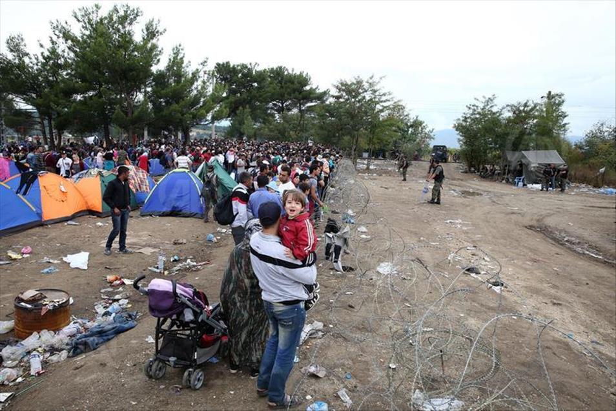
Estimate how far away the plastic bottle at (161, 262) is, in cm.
662.5
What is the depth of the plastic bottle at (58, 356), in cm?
385.7
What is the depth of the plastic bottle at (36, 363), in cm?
365.6
